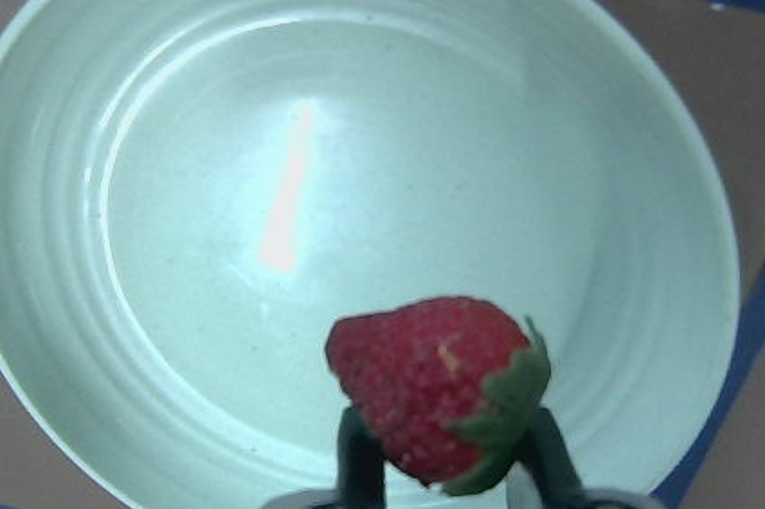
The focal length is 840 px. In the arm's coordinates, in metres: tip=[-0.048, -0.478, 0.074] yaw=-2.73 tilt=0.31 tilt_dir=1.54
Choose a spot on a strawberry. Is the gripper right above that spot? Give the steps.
Strawberry: pixel (443, 378)
Where the gripper would land: (473, 268)
Gap right in the image ≈ 0.001 m
Gap up in the image ≈ 0.027 m (measured parallel to the ground, though from here the point appears below the landing spot)
Image right, in the arm's axes = (cos(yaw), sin(yaw)) = (cos(-2.73), sin(-2.73)) = (-0.916, -0.400)
Image up, in the arm's axes = (-sin(yaw), cos(yaw)) = (0.400, -0.916)
Move = gap right × image right + gap up × image up = 0.001 × (-0.916, -0.400) + 0.027 × (0.400, -0.916) = (0.010, -0.025) m
New position = tip + move = (-0.048, -0.478) + (0.010, -0.025) = (-0.038, -0.503) m
Distance to move = √(0.010² + (-0.025)²) = 0.027 m
Lined up (within 0.02 m)? 0.027 ≥ 0.02, so no
